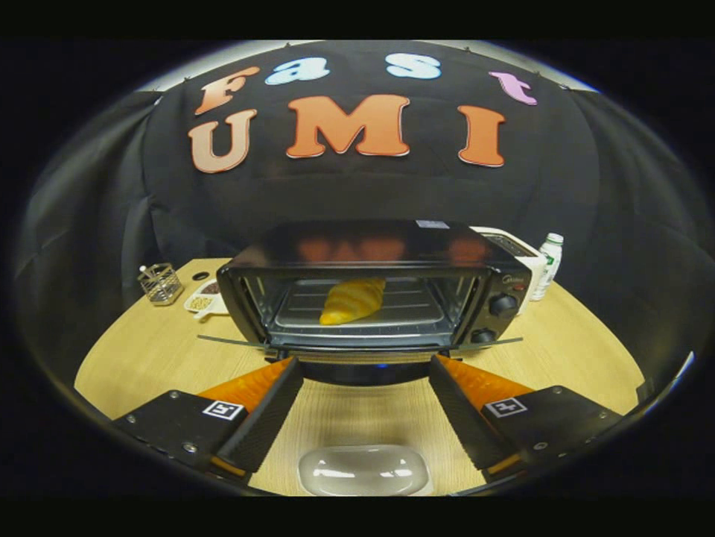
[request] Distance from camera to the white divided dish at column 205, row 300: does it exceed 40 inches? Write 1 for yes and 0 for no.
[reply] 0
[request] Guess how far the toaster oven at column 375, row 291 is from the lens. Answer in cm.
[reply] around 37.3 centimeters
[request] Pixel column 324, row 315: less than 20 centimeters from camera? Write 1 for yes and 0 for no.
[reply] 0
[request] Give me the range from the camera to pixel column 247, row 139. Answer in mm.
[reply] around 658 millimeters
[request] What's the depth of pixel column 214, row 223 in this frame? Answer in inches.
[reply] around 32.9 inches
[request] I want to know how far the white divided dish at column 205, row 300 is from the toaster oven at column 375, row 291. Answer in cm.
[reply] around 42.2 centimeters
